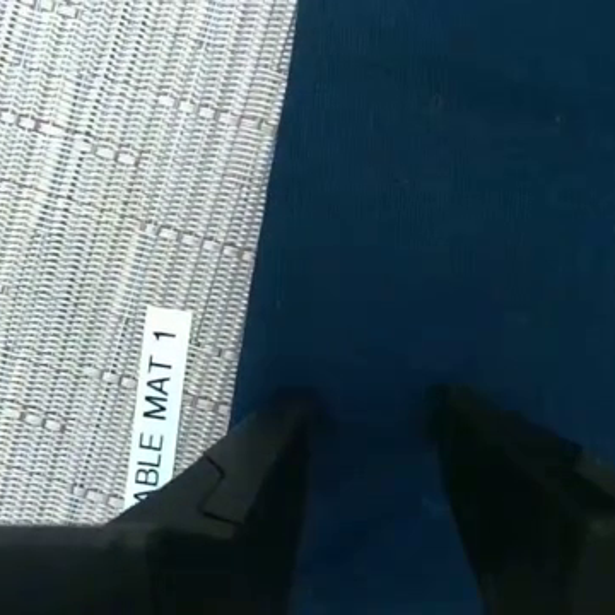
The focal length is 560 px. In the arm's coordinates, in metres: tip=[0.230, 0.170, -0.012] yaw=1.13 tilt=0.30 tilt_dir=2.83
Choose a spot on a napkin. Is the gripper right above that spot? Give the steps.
Napkin: pixel (535, 204)
Where the gripper would land: (368, 403)
Offset right in the picture ≈ 0.031 m
Offset up in the picture ≈ 0.039 m
Picture right, in the arm's axes = (cos(yaw), sin(yaw)) = (cos(1.13), sin(1.13)) = (0.427, 0.904)
Picture up, in the arm's axes = (-sin(yaw), cos(yaw)) = (-0.904, 0.427)
Move = offset right × picture right + offset up × picture up = 0.031 × (0.427, 0.904) + 0.039 × (-0.904, 0.427) = (-0.022, 0.045) m
Target = tip + move = (0.230, 0.170) + (-0.022, 0.045) = (0.208, 0.215) m
Distance to move = √((-0.022)² + 0.045²) = 0.050 m
Lined up (within 0.02 m)? 0.050 ≥ 0.02, so no
